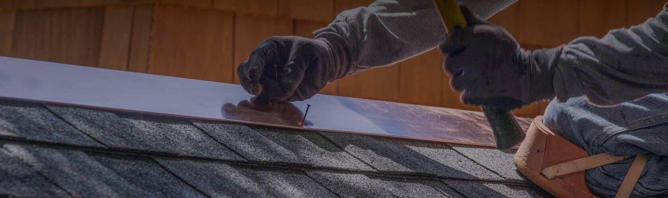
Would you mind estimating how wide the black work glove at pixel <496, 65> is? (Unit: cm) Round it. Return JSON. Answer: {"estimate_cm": 12}
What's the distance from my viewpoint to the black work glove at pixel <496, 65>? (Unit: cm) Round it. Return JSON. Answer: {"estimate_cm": 127}
